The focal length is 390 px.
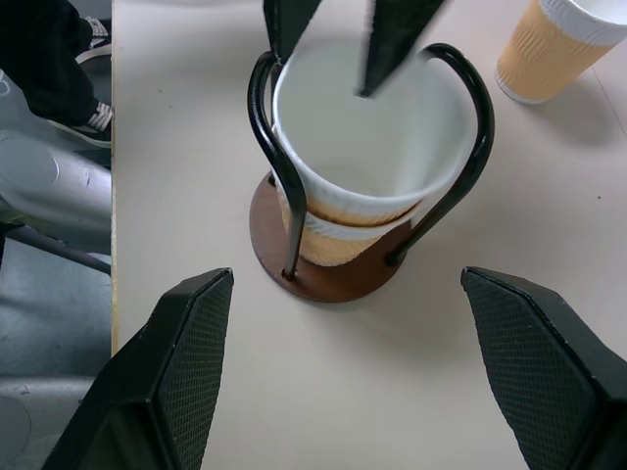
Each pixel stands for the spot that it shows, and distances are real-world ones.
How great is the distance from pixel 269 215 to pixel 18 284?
1.006 m

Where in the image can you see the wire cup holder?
(277, 235)

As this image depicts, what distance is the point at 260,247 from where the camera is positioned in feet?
0.820

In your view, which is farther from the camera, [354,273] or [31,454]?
[31,454]

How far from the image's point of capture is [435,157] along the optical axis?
17.1cm

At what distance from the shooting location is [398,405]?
0.768 ft

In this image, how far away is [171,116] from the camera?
28.2 centimetres

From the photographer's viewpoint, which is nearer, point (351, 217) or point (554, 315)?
point (554, 315)

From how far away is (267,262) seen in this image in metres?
0.246

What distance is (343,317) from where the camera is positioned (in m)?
0.247

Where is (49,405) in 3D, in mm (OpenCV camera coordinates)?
(-243, 160, 358)

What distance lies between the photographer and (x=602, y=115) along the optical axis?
330 mm

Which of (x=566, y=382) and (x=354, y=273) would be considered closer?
(x=566, y=382)

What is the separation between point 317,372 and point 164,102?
0.220 meters

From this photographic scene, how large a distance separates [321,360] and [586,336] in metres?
0.186

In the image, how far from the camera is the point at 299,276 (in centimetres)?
24.4

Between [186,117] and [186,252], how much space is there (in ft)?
0.339

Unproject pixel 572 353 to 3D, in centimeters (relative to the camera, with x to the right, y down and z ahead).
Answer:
(4.3, 2.0, 6.3)
